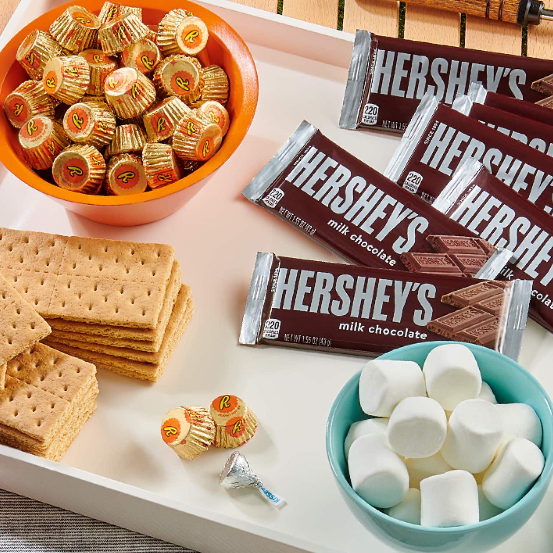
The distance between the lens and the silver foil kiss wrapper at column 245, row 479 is 59.7 cm.
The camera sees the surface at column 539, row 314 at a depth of 64.7 cm.
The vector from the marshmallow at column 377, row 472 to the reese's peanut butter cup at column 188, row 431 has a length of 12.3 cm.
